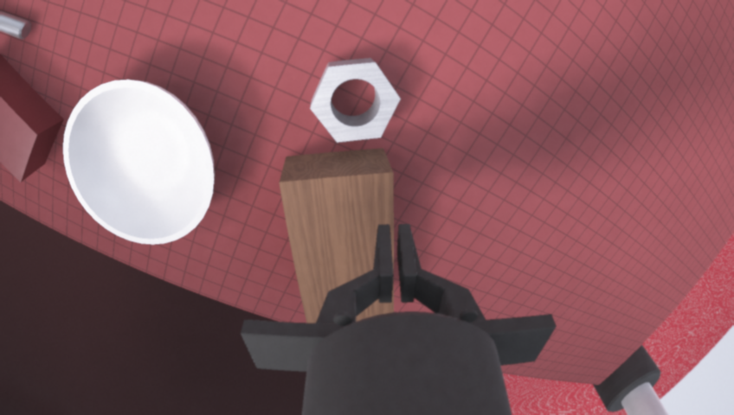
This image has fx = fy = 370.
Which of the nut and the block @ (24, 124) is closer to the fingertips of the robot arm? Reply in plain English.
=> It's the nut.
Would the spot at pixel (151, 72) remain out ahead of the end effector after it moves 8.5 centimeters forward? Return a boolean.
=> False
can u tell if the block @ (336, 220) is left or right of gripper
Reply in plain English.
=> I'd say left.
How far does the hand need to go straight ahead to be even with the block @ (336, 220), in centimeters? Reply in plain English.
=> Looks like 0.9 centimeters.
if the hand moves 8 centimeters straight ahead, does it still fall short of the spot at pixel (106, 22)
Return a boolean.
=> False
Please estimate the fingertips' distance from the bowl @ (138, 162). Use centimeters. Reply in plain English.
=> roughly 13.0 centimeters
